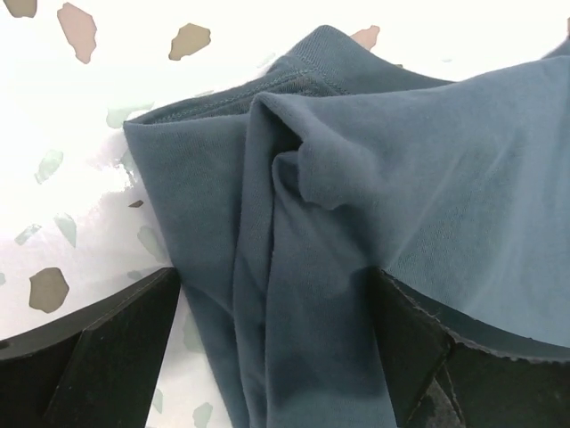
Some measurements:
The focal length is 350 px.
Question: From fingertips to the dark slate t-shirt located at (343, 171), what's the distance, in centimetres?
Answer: The gap is 5.7cm.

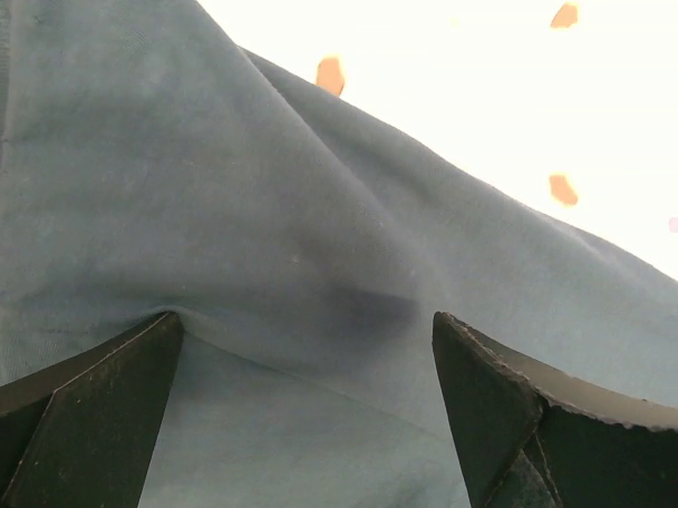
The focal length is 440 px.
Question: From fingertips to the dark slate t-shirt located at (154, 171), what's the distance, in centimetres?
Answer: The gap is 6.9cm.

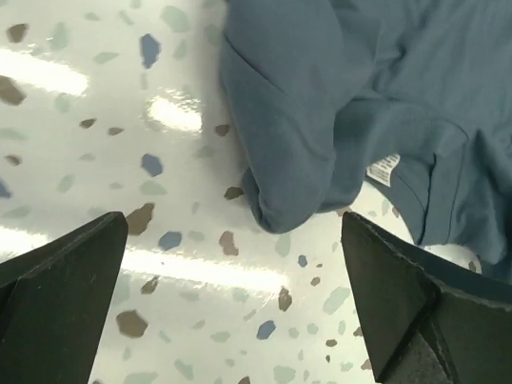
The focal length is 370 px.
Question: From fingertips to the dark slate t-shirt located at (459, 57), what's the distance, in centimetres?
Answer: The gap is 29.7cm.

